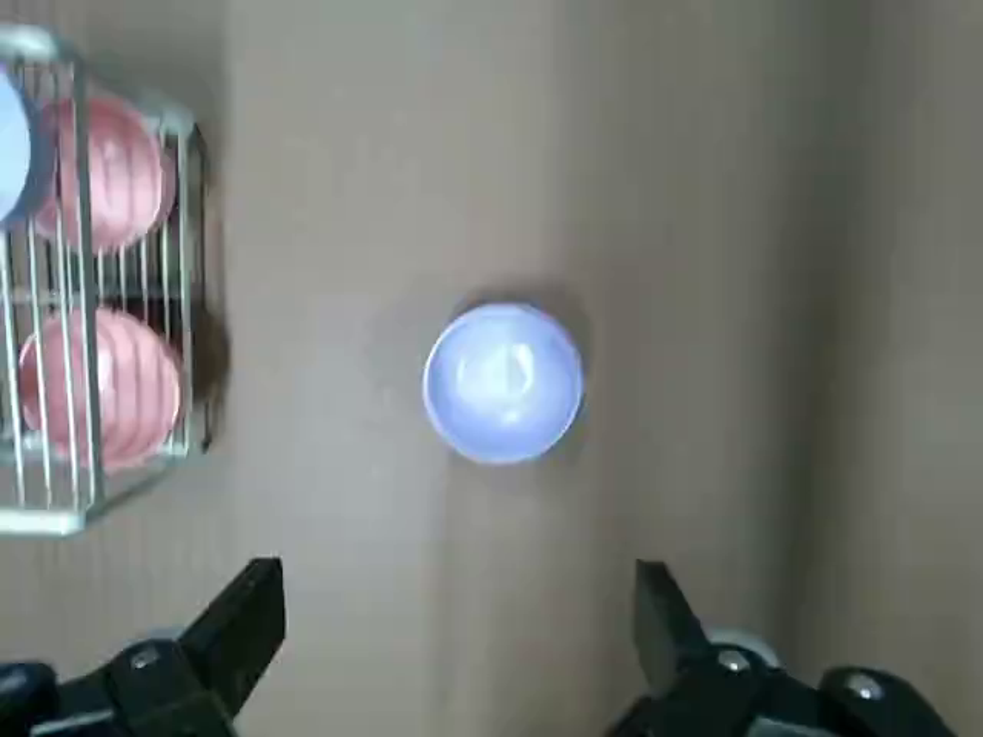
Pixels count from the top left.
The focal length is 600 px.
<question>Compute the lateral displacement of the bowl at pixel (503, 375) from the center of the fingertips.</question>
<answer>Right 0.010 m</answer>
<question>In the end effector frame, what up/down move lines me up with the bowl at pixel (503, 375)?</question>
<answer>Up 0.002 m</answer>
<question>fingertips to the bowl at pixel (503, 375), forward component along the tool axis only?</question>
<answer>0.395 m</answer>
